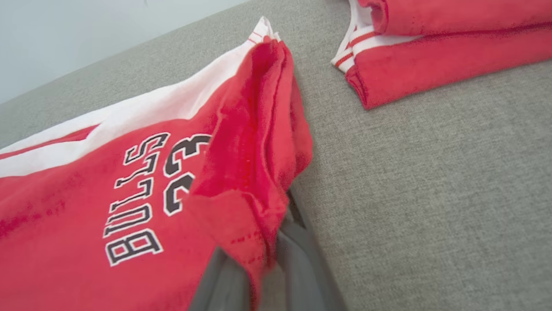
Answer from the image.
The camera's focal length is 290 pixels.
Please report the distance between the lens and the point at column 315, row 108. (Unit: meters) ~0.165 meters
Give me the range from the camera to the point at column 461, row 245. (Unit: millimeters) ~103 millimeters
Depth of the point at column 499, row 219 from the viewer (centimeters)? ~10.5 centimeters
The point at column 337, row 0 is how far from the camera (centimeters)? ~24.1 centimeters
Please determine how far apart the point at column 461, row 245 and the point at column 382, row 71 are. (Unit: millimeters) ~91 millimeters
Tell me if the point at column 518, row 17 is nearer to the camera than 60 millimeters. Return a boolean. false
